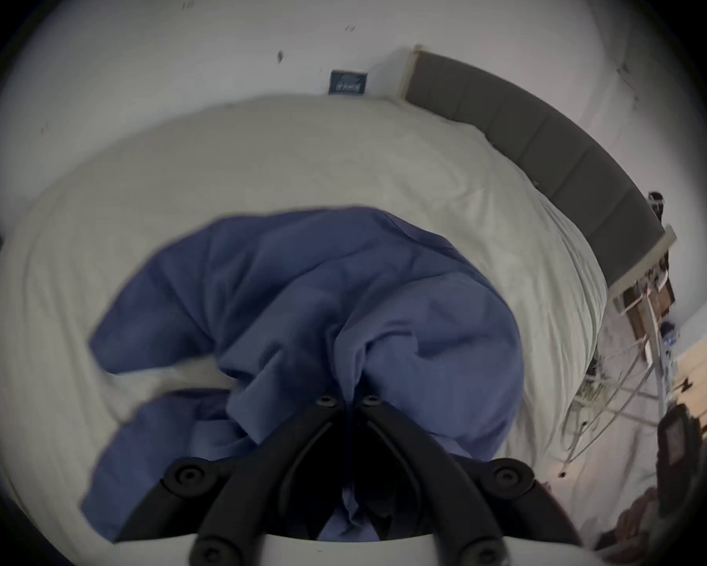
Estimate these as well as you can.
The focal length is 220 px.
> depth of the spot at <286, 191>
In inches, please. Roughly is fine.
10 inches
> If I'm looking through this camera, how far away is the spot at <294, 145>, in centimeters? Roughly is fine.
33 centimeters
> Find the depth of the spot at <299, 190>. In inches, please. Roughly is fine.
11 inches
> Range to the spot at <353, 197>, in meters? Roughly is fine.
0.28 meters
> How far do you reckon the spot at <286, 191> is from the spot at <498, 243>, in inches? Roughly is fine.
13 inches
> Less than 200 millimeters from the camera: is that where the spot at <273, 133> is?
no
